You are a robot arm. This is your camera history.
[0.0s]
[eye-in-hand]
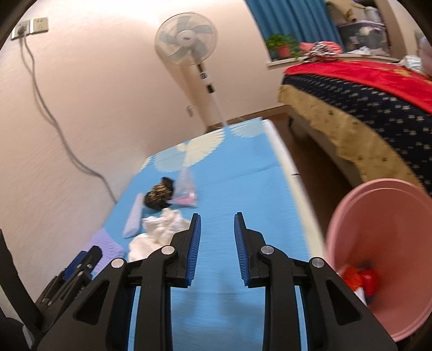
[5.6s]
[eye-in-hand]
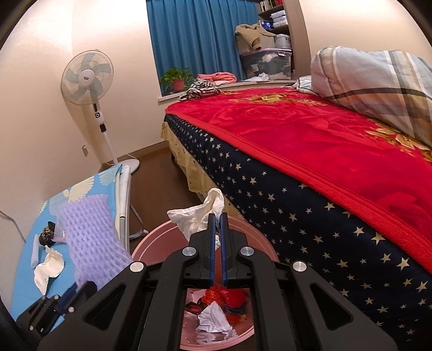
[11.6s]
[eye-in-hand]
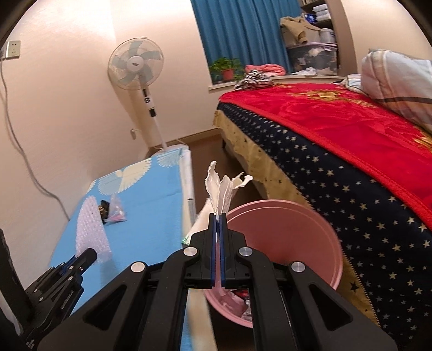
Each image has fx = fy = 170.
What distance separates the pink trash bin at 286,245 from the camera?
Approximately 35.2 centimeters.
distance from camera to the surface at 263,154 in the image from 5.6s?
That's 23.1 centimeters.
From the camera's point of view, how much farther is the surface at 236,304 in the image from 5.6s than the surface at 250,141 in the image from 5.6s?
Estimated 5.6 centimeters.
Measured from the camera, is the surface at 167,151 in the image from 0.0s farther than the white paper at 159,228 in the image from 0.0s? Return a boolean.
true
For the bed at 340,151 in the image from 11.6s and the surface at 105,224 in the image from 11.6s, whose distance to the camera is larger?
The surface at 105,224 in the image from 11.6s, I'd say.
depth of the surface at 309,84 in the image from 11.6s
91.6 centimeters.
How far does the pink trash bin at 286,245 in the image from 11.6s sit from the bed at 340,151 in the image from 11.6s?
~25.0 centimeters
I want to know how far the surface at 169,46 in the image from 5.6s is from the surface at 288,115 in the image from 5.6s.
I get 216.4 centimeters.
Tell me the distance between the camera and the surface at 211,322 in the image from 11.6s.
Approximately 16.7 centimeters.
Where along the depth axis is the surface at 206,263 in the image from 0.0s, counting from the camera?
That's 20.2 centimeters.
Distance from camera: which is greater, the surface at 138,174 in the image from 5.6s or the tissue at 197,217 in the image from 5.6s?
That would be the surface at 138,174 in the image from 5.6s.
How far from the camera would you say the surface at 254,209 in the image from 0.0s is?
Roughly 24.4 centimeters from the viewpoint.
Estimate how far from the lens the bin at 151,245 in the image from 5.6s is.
Its depth is about 28.4 centimeters.
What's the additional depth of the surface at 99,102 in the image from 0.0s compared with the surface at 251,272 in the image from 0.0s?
36.0 centimeters farther.
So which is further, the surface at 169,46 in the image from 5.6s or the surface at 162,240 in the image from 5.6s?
The surface at 169,46 in the image from 5.6s is farther.
